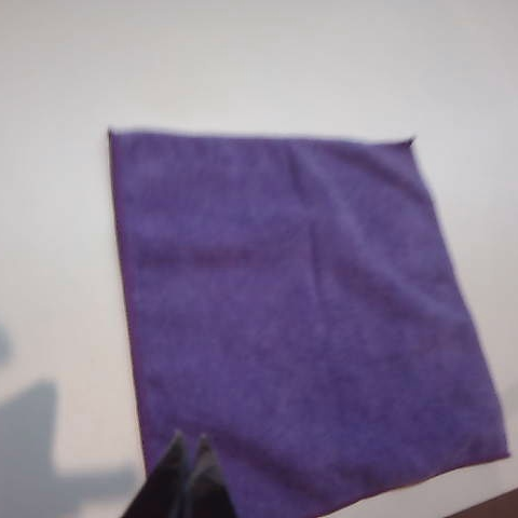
How far is it, along the gripper's heading, from the fingertips to the cloth at <301, 329> in millimetres?
About 231 mm, forward only.
